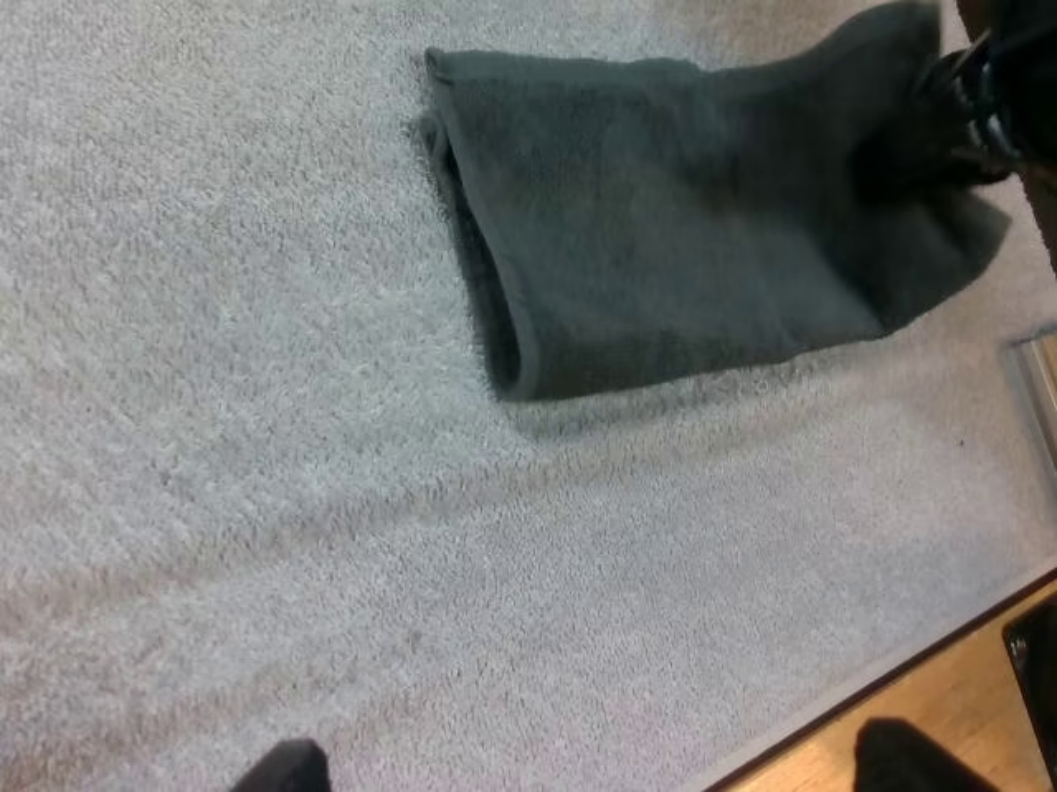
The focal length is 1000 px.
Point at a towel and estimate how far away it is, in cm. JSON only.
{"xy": [663, 221], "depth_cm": 42.6}
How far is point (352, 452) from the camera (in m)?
0.342
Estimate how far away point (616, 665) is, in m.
0.389
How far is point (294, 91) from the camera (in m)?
0.357
